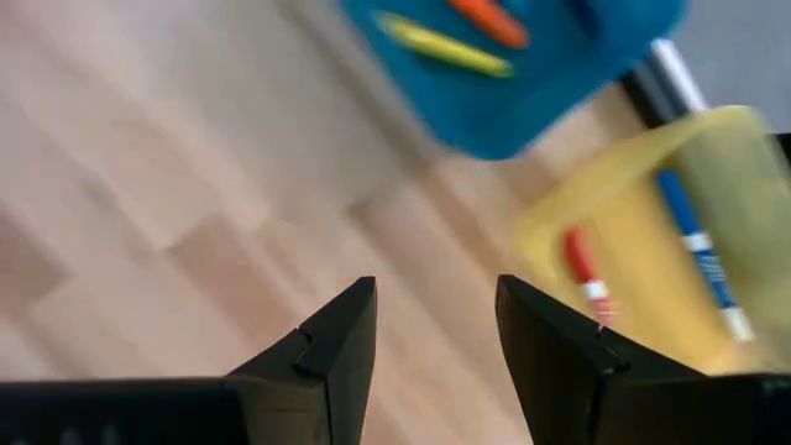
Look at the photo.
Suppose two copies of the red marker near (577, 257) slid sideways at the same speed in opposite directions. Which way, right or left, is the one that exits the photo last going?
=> Left
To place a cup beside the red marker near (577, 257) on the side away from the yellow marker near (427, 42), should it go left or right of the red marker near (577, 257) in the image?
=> Right
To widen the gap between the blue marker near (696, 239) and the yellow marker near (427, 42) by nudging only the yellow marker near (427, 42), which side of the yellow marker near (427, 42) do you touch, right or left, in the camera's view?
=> Right
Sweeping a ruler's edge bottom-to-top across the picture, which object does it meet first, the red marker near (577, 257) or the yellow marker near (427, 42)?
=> The red marker
